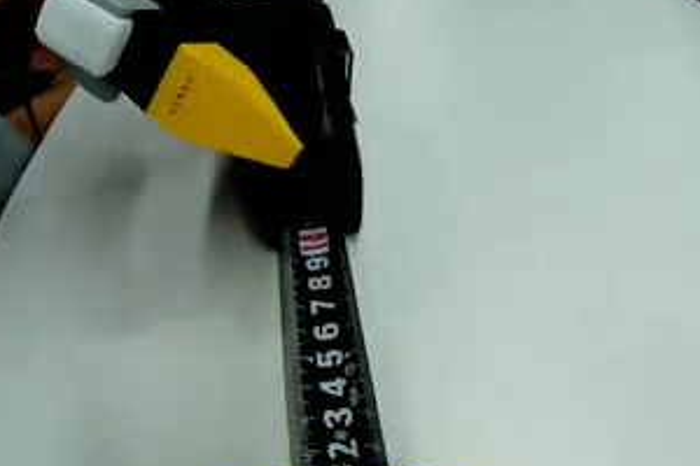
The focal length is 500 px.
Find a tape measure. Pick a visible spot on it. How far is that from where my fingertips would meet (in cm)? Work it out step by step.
Where the fingertips would meet: pixel (367, 455), depth ≈ 12.5 cm
Tape measure: pixel (332, 399), depth ≈ 12.8 cm
Ahead = object depth − fingertip depth = 12.8 − 12.5 = 0.3 cm
Right of the fingertips ≈ -0.9 cm
Down from the fingertips ≈ -1.6 cm
Straight-line distance = √(ahead² + right² + down²) = √(0.3² + (-0.9)² + (-1.6)²) = 1.9 cm
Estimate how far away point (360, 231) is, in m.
0.202
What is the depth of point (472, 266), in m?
0.183
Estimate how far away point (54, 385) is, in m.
0.167
